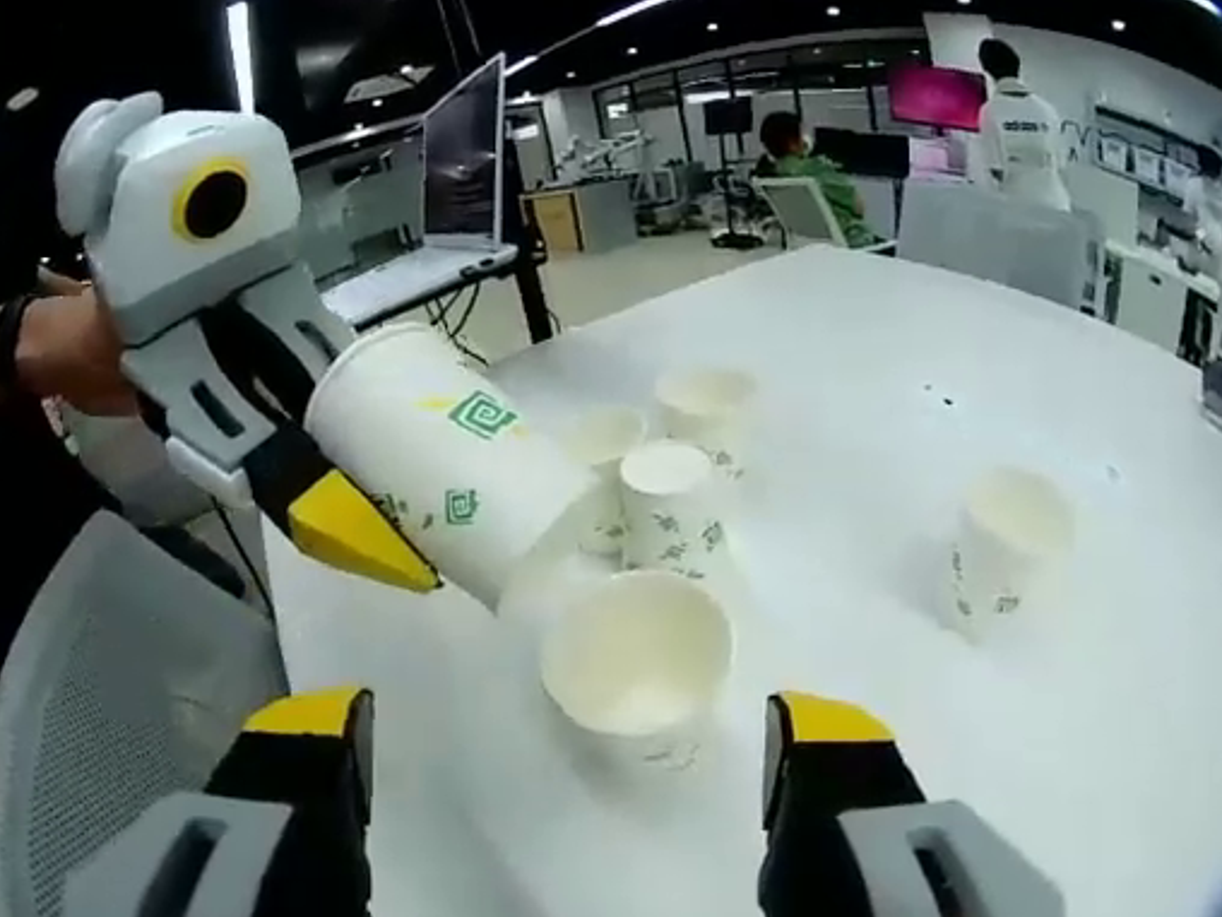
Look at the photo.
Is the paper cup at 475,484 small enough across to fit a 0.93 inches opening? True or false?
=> False
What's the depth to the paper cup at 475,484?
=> About 14 centimeters.
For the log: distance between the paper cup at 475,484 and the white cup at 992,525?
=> About 24 centimeters.
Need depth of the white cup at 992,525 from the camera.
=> Roughly 18 centimeters from the viewpoint.
